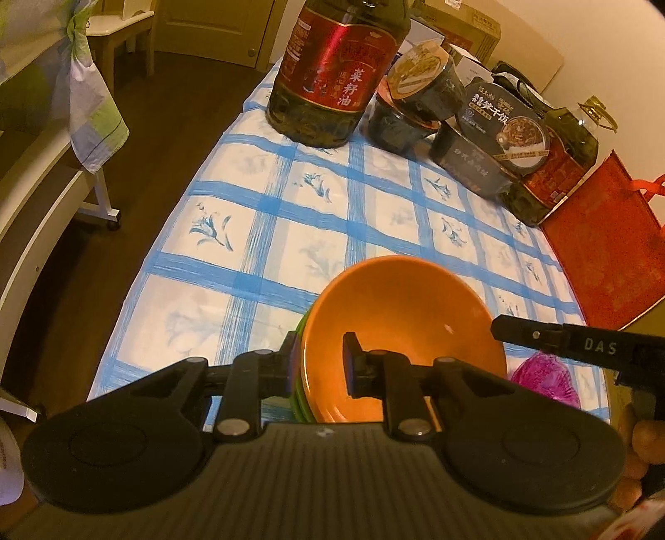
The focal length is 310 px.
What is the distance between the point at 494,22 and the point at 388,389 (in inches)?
67.20

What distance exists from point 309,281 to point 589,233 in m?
0.640

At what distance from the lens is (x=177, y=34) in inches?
51.37

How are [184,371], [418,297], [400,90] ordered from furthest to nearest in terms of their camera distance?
[400,90] > [418,297] > [184,371]

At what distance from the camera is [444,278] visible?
213 millimetres

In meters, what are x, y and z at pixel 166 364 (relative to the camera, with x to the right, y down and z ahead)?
(-0.133, 0.085, 0.226)

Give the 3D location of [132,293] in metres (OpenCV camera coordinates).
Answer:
(-0.178, 0.029, 0.248)

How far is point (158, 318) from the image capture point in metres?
0.244

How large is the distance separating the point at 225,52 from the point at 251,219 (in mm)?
1684

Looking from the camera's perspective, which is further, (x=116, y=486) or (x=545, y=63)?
(x=545, y=63)

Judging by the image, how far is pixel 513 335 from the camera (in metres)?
0.169

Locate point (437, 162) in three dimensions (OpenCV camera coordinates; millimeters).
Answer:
(228, -203, 575)

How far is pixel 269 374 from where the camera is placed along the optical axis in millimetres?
95

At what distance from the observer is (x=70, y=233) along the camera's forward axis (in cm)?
71.3

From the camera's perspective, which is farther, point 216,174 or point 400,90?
point 400,90

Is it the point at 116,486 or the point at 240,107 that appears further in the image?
the point at 240,107

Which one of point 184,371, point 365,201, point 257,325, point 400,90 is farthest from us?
point 400,90

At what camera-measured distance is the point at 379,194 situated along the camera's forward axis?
44.6 centimetres

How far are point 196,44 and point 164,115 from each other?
72.5 cm

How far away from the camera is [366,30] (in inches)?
12.39

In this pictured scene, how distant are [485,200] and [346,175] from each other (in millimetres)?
326

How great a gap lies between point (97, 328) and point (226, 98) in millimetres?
1155

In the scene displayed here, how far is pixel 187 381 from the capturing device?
78 millimetres
